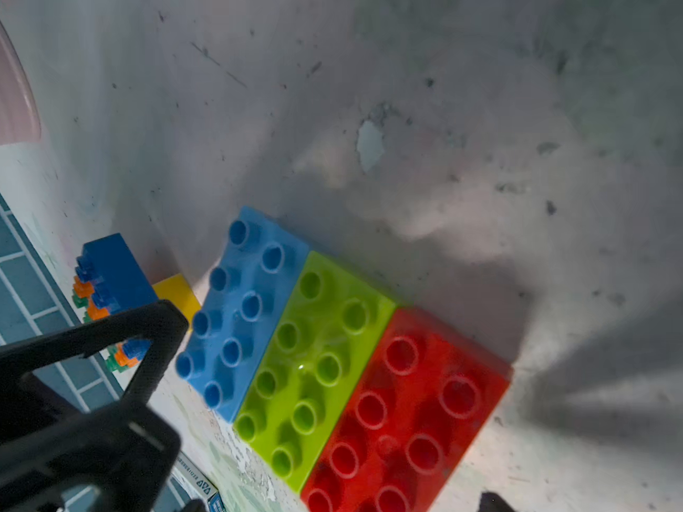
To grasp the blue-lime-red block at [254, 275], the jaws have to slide left.
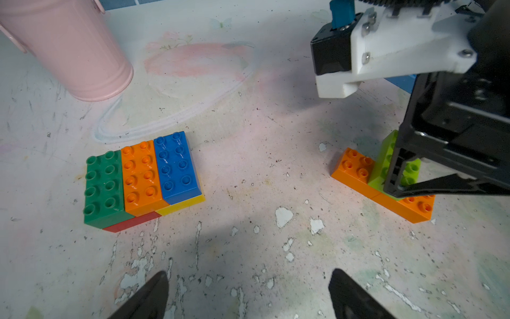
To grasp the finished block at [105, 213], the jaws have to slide left.
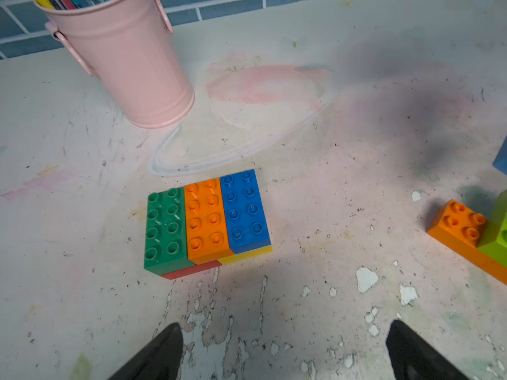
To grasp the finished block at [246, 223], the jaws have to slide left.
